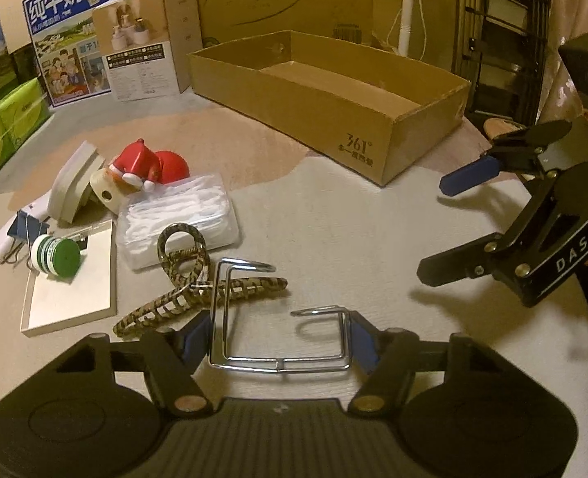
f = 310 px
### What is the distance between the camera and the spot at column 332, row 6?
43 centimetres

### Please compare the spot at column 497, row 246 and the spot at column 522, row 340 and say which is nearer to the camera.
the spot at column 497, row 246

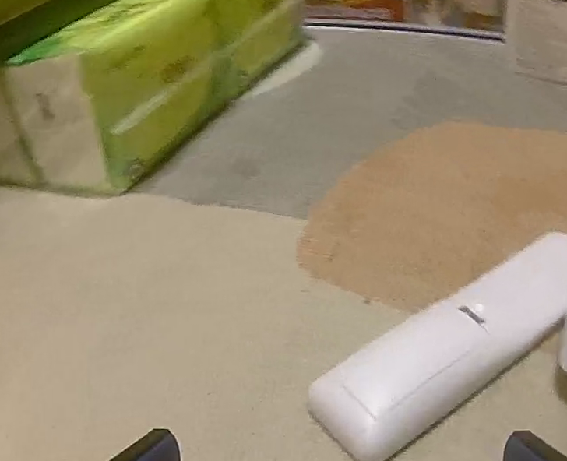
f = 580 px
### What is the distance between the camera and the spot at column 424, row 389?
18 centimetres

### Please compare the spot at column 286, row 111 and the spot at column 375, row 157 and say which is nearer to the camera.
the spot at column 375, row 157

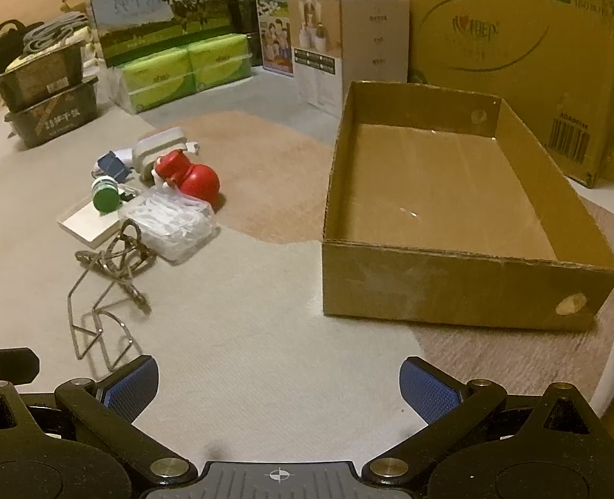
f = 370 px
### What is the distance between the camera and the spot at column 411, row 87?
45 centimetres

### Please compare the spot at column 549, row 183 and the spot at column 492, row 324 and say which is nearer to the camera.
the spot at column 492, row 324

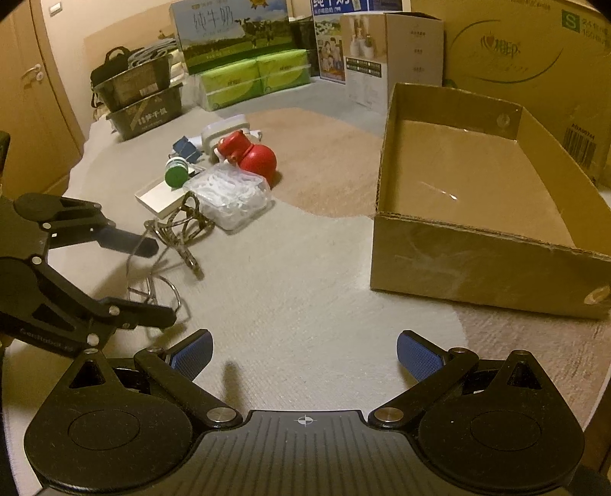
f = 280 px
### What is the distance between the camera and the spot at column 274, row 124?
43 centimetres

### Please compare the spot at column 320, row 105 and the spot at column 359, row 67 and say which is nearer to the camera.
the spot at column 359, row 67

